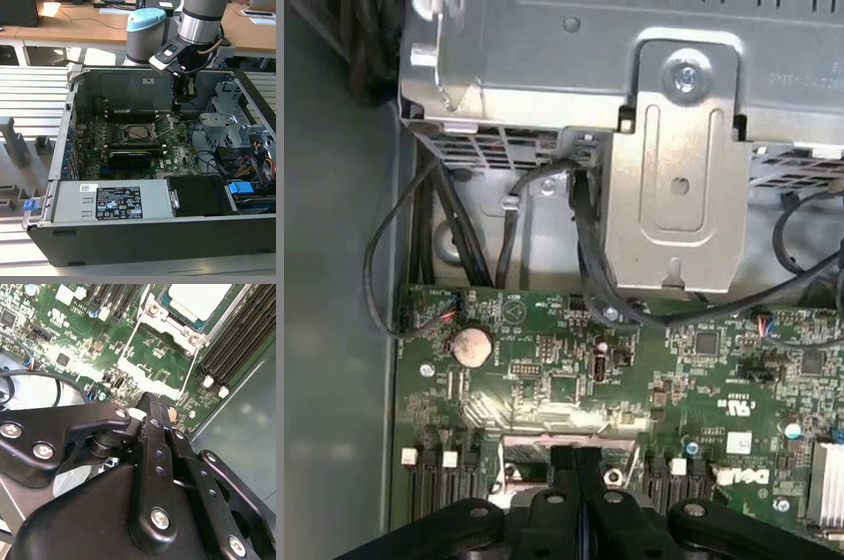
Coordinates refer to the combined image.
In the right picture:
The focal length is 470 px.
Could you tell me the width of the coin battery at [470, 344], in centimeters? 2.1
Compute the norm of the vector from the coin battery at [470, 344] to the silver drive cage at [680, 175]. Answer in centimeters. 13.4
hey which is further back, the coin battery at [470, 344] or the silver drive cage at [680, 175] coin battery
